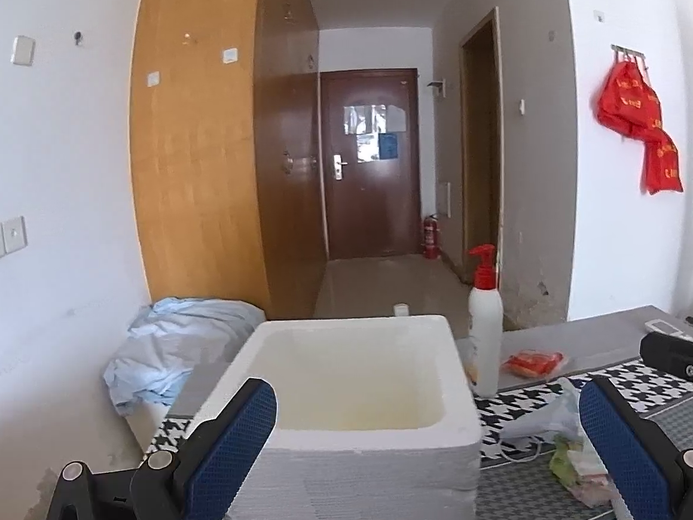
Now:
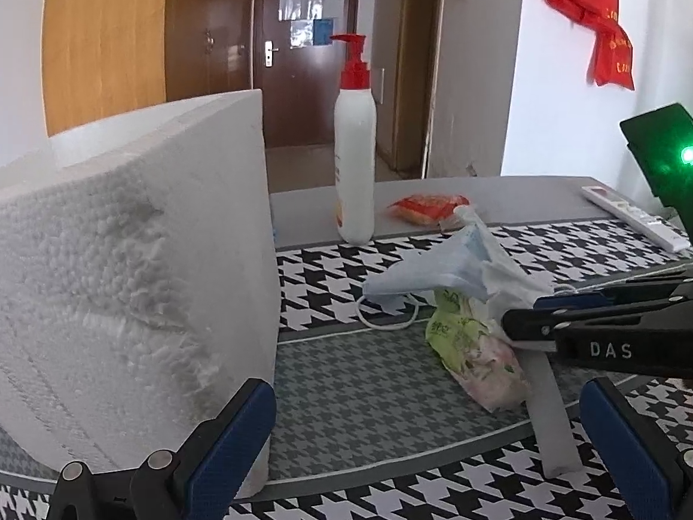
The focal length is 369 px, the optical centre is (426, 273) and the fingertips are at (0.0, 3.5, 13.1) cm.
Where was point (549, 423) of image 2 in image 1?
[624, 510]
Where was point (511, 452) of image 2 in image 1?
out of view
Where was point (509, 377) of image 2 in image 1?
[601, 488]
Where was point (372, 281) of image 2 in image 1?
[506, 428]
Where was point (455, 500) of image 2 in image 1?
out of view
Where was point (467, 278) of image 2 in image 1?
[567, 426]
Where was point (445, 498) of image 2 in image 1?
out of view
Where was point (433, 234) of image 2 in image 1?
[540, 385]
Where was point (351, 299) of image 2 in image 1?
[494, 442]
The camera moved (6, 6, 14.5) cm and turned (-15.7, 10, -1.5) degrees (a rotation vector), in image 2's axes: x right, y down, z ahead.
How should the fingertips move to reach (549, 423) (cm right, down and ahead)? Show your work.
Match in image 1: (624, 510)
Lens distortion: too large to triangulate
Estimated depth: about 18.8 cm
Right of the camera: about 6.9 cm
Down from the camera: about 8.4 cm
Offset = (right, down, depth) - fingertips = (6.9, 8.4, 18.8) - (0.0, 3.5, 13.1) = (6.9, 4.9, 5.7) cm
Between the fingers? no
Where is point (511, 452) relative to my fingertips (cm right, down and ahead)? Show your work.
Match in image 1: out of view, so can't triangulate
Estimated depth: about 18.1 cm
Right of the camera: about 4.6 cm
Down from the camera: about 9.7 cm
Offset = (right, down, depth) - fingertips = (4.6, 9.7, 18.1) - (0.0, 3.5, 13.1) = (4.6, 6.2, 5.0) cm
Between the fingers? no
